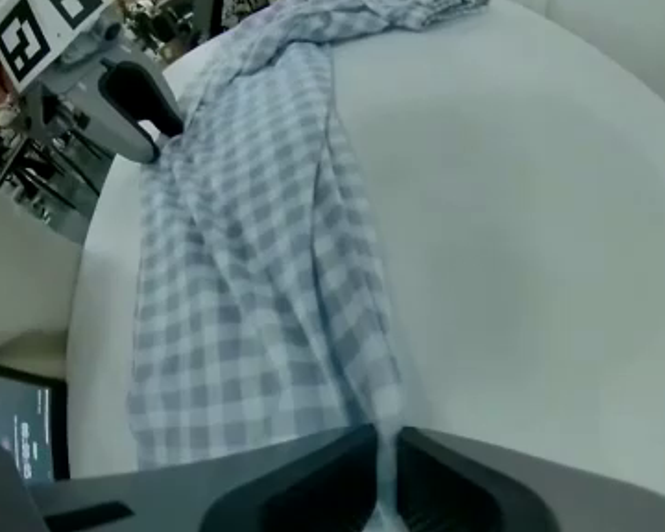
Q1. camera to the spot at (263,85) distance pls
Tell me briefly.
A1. Measured from the camera, the spot at (263,85) is 0.263 m away.

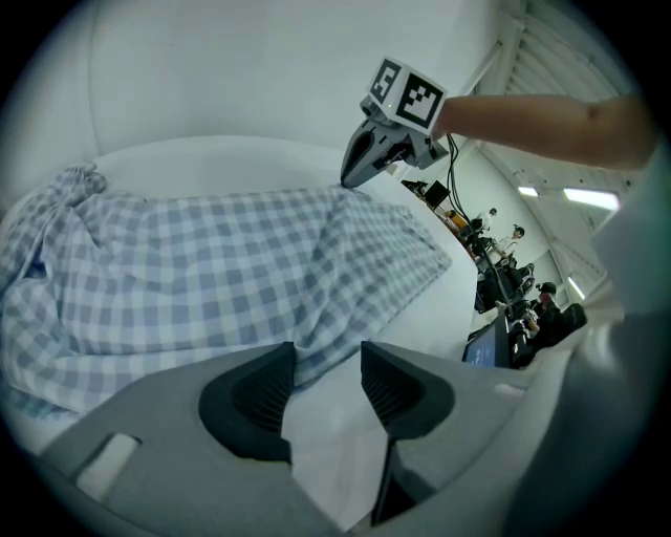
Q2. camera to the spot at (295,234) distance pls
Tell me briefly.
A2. Measured from the camera, the spot at (295,234) is 0.155 m away.

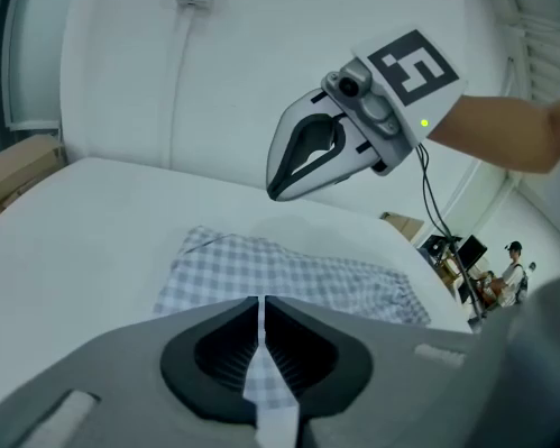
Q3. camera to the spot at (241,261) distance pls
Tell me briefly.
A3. Measured from the camera, the spot at (241,261) is 0.250 m away.

